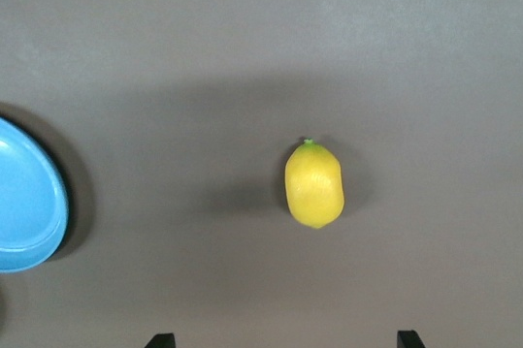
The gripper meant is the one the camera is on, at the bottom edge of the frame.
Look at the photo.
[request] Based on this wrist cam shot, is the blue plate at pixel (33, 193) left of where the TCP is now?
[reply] Yes
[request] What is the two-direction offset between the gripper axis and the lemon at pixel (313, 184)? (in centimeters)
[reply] 1.4 to the right, 5.2 up
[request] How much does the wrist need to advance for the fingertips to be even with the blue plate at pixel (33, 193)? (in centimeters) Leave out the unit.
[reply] 27.2
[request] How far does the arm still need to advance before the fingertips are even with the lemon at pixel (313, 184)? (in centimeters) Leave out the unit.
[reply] 20.4
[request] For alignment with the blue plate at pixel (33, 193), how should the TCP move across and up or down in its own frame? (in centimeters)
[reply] 30.7 to the left, 3.7 up
